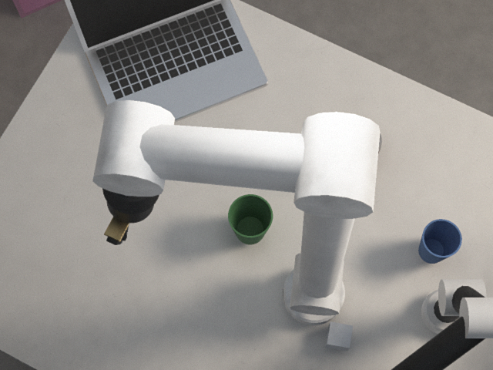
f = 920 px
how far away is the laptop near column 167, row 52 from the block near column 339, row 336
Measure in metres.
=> 0.64 meters
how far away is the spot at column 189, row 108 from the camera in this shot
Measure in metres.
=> 1.76 meters
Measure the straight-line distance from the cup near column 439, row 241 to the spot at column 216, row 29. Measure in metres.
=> 0.59 meters
